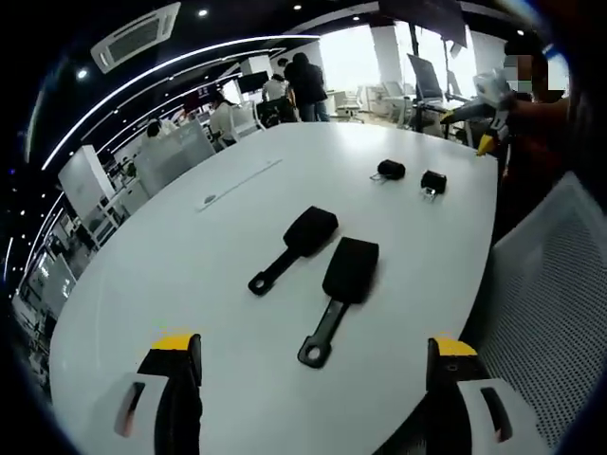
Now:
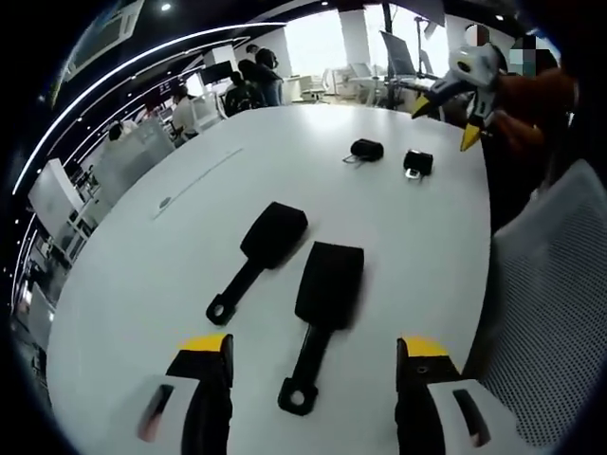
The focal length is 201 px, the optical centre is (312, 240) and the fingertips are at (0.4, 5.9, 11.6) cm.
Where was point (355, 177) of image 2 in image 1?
[379, 192]
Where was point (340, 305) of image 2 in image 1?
[357, 286]
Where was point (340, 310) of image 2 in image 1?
[357, 289]
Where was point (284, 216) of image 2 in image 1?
[319, 217]
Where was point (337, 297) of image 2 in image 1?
[354, 278]
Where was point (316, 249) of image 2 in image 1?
[342, 243]
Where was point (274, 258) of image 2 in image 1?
[309, 248]
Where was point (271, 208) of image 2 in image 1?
[309, 210]
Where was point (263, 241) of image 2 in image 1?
[301, 235]
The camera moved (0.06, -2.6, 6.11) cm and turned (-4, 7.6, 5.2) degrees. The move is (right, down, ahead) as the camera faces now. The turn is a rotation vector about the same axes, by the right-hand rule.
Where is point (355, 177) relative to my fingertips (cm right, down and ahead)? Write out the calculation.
In image 1: (379, 192)
Lens distortion: small
With the camera's turn undone = (379, 192) rotated by (4, -7.6, -5.2) degrees = (346, 174)
Disparity in x = 346 − 355 = -9 px, too small to triangulate
Depth ≈ 30.2 cm
Right of the camera ≈ 6.8 cm
Down from the camera ≈ -9.9 cm
Offset = (right, down, depth) − fingertips = (6.8, -9.9, 30.2) − (0.4, 5.9, 11.6) = (6.4, -15.8, 18.6) cm
Between the fingers? no
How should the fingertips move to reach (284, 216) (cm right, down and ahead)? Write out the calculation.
In image 1: (319, 217)
Lens distortion: small
With the camera's turn undone = (319, 217) rotated by (4, -7.6, -5.2) degrees = (289, 203)
Disparity in y = 203 − 216 = -13 px
Pixels from centre = 203 − 240 = -37 px
Depth = (focal length × move down − pixels from centre × move ahead) ÷ disparity = (201 × (-2.6) − (-37) × 6.11) ÷ (-13) = (-522.6 − (-226.07)) ÷ (-13) = -296.53 ÷ (-13) = 22.8 cm
Right of the camera = (x − centre x) × depth ÷ focal length = (284 − 312) × 22.8 ÷ 201 = -3.2 cm
Down from the camera = (y − centre y) × depth ÷ focal length = (216 − 240) × 22.8 ÷ 201 = -2.7 cm
Offset = (right, down, depth) − fingertips = (-3.2, -2.7, 22.8) − (0.4, 5.9, 11.6) = (-3.6, -8.6, 11.2) cm
Between the fingers? no
